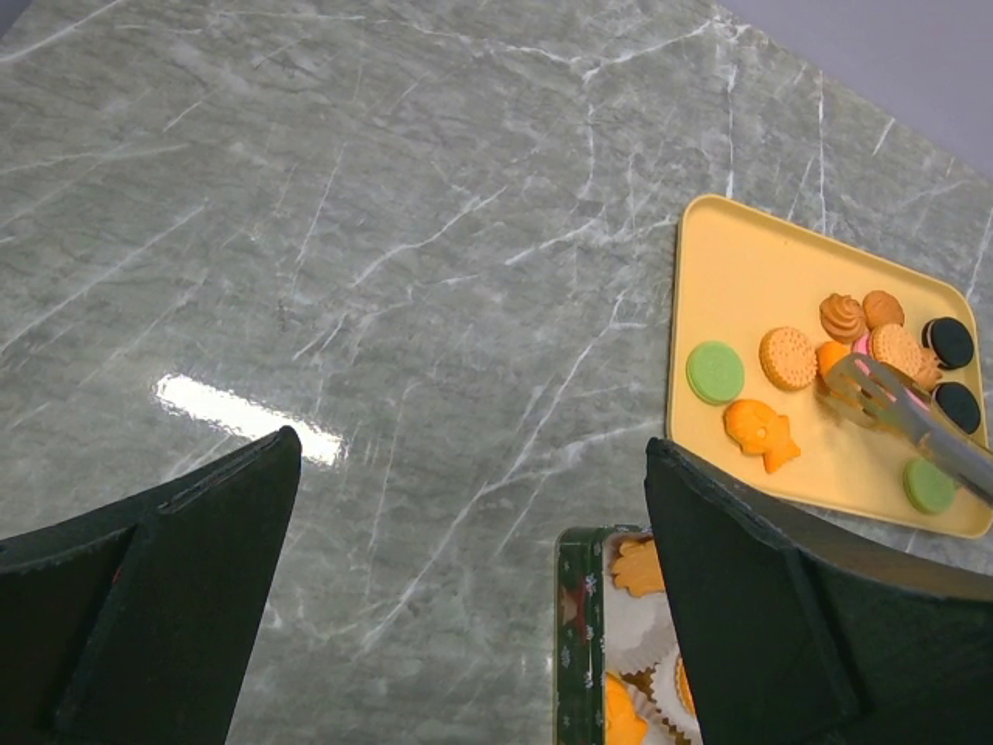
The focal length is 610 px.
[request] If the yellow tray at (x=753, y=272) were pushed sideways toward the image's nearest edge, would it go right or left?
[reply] right
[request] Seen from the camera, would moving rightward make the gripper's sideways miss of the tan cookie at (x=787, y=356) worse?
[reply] no
